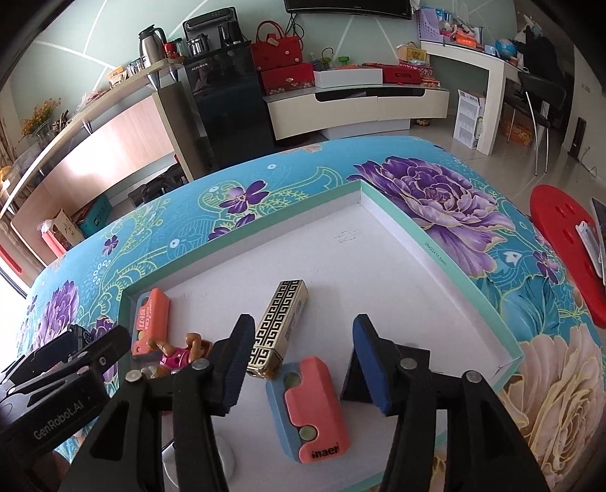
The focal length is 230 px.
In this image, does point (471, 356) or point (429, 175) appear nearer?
point (471, 356)

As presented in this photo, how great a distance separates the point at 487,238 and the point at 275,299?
0.745 ft

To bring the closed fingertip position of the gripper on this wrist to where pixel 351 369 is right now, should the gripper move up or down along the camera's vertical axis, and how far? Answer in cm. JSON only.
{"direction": "down", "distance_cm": 2.8}

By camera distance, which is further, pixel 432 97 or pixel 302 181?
pixel 432 97

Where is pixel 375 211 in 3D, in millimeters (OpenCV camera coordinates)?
(78, -52, 234)

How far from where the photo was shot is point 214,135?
1003 millimetres

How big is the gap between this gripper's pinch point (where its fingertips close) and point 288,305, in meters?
0.033

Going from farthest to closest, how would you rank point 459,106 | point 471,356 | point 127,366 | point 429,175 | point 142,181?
point 142,181 > point 459,106 > point 429,175 > point 127,366 > point 471,356

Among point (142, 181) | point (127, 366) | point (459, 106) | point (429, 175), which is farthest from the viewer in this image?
point (142, 181)

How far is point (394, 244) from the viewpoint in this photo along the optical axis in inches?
8.30

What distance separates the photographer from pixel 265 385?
0.151 metres

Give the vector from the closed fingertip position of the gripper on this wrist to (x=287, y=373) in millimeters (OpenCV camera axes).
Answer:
(-11, 37, 8)

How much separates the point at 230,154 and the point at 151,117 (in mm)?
549

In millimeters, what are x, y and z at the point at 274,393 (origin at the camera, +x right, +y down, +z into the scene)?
(-17, 85, 130)

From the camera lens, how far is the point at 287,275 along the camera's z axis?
0.208 meters

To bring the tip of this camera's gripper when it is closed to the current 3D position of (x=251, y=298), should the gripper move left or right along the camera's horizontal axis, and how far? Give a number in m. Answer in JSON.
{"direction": "left", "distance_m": 0.045}

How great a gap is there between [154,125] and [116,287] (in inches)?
47.84

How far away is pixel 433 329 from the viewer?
0.154 m

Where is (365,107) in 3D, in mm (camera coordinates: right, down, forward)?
(370, -895, 1105)

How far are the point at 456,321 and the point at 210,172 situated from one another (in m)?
1.383

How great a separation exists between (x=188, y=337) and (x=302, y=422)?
10.4 cm

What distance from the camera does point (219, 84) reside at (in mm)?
804

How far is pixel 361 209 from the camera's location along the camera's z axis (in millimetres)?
247

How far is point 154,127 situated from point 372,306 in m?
1.419

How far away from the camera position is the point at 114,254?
0.274 metres

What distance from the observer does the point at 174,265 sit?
0.688 feet

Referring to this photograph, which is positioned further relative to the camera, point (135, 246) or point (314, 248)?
point (135, 246)
